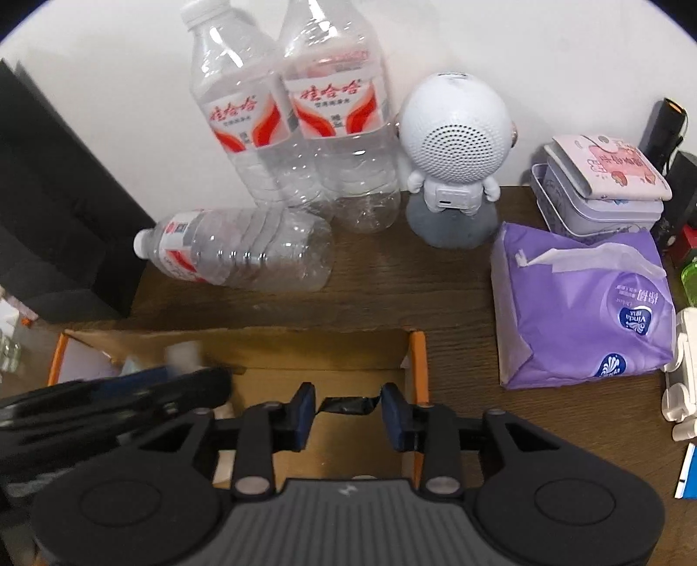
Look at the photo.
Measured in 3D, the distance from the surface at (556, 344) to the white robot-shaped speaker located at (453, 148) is 13.2 centimeters.
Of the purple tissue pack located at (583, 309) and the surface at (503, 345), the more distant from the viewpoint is the surface at (503, 345).
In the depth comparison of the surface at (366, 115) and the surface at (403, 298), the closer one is the surface at (366, 115).
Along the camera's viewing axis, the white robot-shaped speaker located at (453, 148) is 17.7 centimeters out.
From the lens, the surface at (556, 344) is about 15.4 centimeters away.
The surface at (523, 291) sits 15.9 centimeters from the camera.
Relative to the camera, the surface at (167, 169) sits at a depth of 27.3 centimeters.
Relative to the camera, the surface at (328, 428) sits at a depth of 21.4 centimeters.
